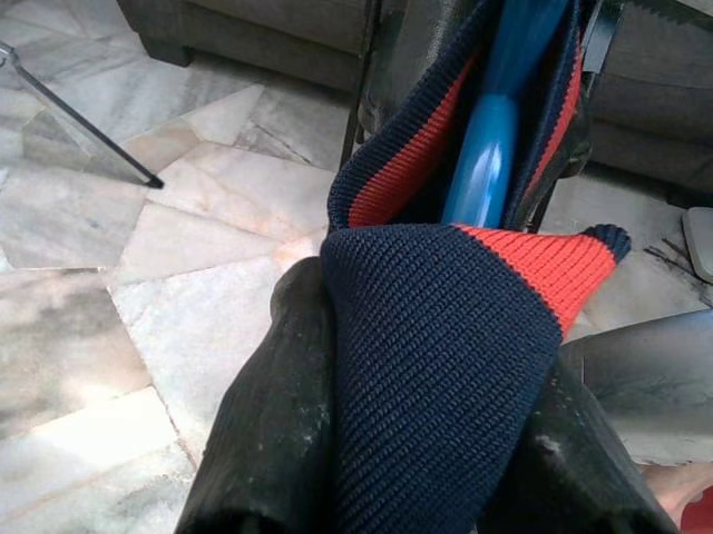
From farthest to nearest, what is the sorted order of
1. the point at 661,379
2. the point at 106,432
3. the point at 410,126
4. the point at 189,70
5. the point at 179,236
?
the point at 189,70 → the point at 179,236 → the point at 106,432 → the point at 661,379 → the point at 410,126

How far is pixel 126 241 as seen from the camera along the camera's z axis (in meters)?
0.941

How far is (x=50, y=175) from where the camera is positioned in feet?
3.303

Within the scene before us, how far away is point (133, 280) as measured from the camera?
89.6cm

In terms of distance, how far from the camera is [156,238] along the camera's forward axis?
95.4 cm

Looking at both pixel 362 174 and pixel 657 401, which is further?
pixel 657 401

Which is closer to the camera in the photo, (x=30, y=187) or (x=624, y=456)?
(x=624, y=456)

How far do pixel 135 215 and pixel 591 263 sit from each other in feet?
3.468

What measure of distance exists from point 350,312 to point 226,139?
3.860ft

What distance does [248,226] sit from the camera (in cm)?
100.6

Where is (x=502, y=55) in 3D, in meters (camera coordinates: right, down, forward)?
(0.024, -0.034, 0.073)

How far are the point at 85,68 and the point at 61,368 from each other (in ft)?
2.860

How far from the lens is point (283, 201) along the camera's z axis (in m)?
1.056

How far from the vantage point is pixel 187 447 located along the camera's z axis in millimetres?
744

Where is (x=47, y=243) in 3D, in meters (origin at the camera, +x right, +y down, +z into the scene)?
(-0.630, -0.048, 0.916)

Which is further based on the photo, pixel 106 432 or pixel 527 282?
pixel 106 432

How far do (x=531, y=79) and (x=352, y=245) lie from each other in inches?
1.58

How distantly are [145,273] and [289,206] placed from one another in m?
0.343

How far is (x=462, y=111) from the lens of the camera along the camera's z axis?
83 mm

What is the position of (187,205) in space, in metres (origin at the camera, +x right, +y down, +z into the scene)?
(-0.378, -0.139, 1.013)

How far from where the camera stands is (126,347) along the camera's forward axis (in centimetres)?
82.1

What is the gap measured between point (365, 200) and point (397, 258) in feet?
0.094

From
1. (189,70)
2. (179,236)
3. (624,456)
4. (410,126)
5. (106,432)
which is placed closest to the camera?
(624,456)
